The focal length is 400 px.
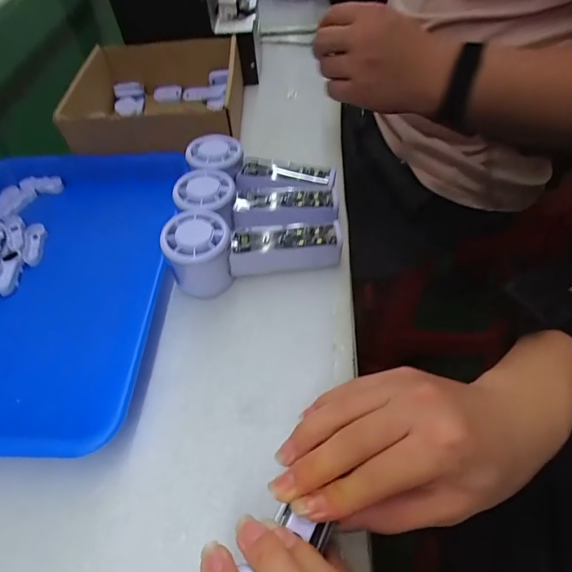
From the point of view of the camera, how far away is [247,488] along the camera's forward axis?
26.4 cm

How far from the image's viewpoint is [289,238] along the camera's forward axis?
1.173ft

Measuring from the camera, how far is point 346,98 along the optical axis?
1.428ft

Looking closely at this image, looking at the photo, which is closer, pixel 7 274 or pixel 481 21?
pixel 7 274

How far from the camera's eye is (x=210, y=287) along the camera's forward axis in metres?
0.366

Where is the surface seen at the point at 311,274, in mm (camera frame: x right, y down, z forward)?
(23, -10, 371)

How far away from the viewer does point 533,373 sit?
0.281m

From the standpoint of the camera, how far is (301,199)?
0.394m

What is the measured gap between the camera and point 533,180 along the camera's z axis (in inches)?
21.97

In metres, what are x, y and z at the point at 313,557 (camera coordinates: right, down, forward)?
(0.014, 0.132, 0.193)

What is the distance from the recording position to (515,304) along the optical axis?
625 mm

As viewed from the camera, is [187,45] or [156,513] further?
[187,45]

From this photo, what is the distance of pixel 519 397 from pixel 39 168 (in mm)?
545

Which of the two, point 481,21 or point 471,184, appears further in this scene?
point 471,184

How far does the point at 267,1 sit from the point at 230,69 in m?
0.593

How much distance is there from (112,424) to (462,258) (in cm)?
51.1

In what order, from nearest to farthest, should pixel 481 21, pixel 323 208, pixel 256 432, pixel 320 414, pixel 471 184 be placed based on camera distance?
pixel 320 414
pixel 256 432
pixel 323 208
pixel 481 21
pixel 471 184

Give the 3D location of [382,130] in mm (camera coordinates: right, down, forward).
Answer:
(143, -229, 587)

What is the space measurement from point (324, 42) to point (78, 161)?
315 mm

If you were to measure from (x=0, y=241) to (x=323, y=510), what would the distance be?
0.404 m

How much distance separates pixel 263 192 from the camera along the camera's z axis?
390 mm

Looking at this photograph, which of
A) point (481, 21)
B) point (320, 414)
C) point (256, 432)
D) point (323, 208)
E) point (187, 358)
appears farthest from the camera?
point (481, 21)

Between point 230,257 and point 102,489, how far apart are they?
196 millimetres
